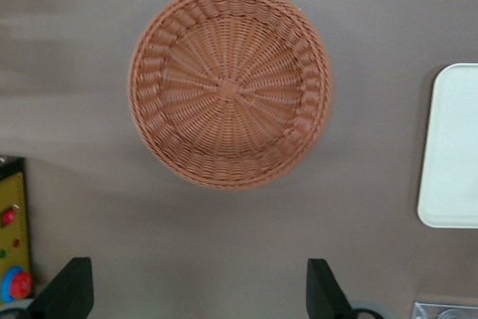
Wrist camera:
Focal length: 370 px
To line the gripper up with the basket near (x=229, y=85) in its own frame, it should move 1.4 cm right and 7.8 cm up.
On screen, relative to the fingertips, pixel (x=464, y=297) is lower.
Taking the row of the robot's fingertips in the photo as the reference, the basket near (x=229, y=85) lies above it.
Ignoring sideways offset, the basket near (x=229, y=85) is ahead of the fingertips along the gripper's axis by 42.7 cm.
